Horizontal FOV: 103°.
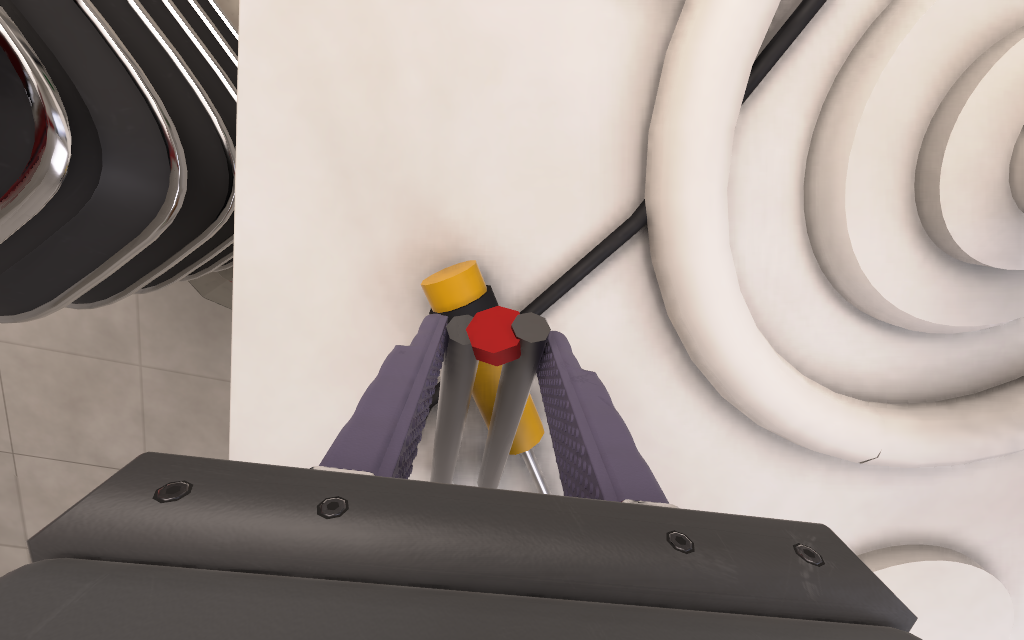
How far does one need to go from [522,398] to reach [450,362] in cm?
4.7

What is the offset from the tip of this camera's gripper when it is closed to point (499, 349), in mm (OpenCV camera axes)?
(4, 0, -29)

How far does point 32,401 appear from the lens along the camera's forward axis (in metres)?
1.107

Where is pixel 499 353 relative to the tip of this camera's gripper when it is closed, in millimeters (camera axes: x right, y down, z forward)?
(4, 2, -29)

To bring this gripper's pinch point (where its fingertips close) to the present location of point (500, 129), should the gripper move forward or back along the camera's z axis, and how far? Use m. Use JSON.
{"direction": "forward", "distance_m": 0.061}

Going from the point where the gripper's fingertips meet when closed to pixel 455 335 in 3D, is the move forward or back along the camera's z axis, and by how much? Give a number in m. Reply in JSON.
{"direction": "back", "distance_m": 0.023}

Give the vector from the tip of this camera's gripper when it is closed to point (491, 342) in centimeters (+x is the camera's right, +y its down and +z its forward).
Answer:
(0.0, -0.3, -2.6)

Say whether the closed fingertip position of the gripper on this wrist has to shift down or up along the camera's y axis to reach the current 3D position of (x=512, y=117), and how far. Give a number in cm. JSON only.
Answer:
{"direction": "up", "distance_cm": 14.4}

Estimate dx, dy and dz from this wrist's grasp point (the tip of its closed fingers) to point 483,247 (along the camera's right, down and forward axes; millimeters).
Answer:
(-11, -64, 85)

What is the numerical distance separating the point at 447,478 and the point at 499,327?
17.9 centimetres

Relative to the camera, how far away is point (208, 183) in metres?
0.473

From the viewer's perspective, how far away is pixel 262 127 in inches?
10.35

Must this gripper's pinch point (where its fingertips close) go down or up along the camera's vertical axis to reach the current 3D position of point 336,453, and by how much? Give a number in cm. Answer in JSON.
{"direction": "down", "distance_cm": 1.8}

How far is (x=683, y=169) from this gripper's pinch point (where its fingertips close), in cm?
15.9

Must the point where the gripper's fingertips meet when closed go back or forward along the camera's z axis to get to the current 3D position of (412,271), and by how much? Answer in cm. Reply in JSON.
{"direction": "forward", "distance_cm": 8.8}

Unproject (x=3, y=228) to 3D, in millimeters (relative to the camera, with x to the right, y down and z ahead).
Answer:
(-430, -77, 348)

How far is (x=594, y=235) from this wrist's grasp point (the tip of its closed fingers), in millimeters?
131

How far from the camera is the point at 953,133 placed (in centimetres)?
24.2

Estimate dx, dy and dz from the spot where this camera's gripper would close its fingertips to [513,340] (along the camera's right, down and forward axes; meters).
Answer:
(0.010, -0.004, -0.027)

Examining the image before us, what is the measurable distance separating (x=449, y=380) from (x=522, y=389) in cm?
3.7
